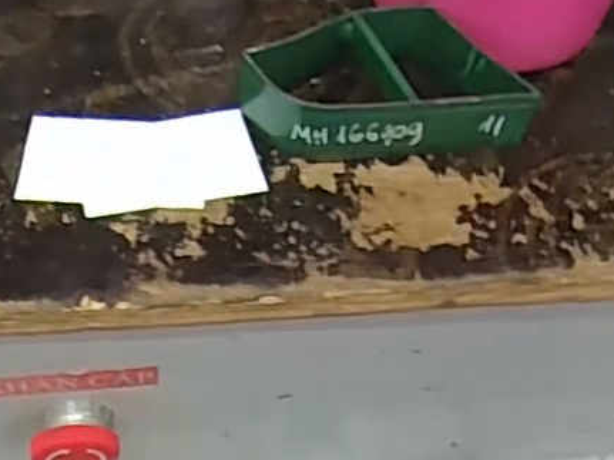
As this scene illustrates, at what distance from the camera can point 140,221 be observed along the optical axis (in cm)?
34.1

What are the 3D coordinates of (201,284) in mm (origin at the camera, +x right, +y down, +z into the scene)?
(-40, 20, 325)

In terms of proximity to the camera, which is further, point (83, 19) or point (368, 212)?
point (83, 19)

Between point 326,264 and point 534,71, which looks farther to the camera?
point 534,71

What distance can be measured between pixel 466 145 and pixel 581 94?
81mm

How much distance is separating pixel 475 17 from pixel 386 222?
4.99 inches

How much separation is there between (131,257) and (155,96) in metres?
0.095

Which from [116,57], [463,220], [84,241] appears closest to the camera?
[84,241]

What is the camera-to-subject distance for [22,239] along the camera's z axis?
1.074ft

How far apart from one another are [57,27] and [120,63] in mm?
39

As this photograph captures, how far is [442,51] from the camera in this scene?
426 millimetres

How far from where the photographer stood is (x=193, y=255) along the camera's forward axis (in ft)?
1.095

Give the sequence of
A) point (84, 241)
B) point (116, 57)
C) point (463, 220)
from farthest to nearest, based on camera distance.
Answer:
1. point (116, 57)
2. point (463, 220)
3. point (84, 241)

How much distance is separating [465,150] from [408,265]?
0.073 meters

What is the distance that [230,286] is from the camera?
327mm

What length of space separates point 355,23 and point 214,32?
0.243 ft

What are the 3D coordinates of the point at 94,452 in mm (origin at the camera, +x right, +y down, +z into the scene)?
(-94, 98, 376)

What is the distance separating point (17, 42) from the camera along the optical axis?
0.400 metres

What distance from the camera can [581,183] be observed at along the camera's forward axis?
1.281 feet

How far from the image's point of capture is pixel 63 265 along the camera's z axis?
32.2cm

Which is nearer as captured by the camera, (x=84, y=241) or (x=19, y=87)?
(x=84, y=241)

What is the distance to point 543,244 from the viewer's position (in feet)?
1.192

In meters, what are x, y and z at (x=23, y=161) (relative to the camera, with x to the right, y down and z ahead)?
(-0.118, -0.029, 0.353)
